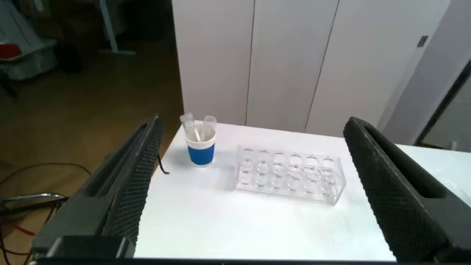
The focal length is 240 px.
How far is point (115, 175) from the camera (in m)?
0.081
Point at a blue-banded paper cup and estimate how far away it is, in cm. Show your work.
Location: (200, 148)
Edges: (188, 145), (214, 145)
Size in pixels = 214 - 188 = 26 px
True size ≈ 6.3 cm
Distance from the camera = focal length × true size / size in pixels = 240 × 6.3 / 26 = 58.2 cm
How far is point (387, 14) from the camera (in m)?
0.977
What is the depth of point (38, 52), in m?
2.802
